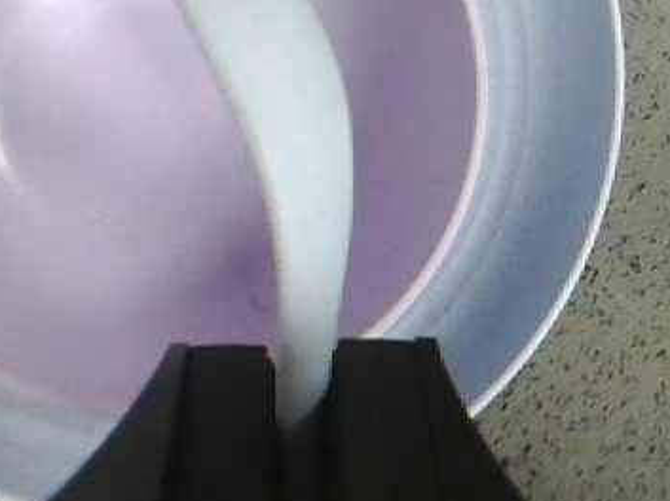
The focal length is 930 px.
Farther one, point (574, 251) or point (257, 33)? Reply in plain English.
When point (574, 251) and point (257, 33) are compared by camera distance, the farther is point (574, 251).
Is point (297, 490) farther from the camera than point (219, 190), or is it the other way around? Reply in plain English.
Of the pair point (297, 490) and point (219, 190), the one farther out is point (219, 190).
what depth is point (63, 112) at
Reply in plain English.
From the lens, point (63, 112) is about 23.4 cm away.
camera to point (99, 2) distance pls
Reply in plain English.
The scene depth at point (99, 2) is 23.6 cm.
Estimate the distance between the camera and point (397, 31). Reply in plain English.
Measured from the camera, point (397, 31) is 21.8 cm away.
how far point (574, 251) from point (99, 2)
Reply in plain English.
Between point (574, 251) and point (99, 2), the distance is 13.9 cm.
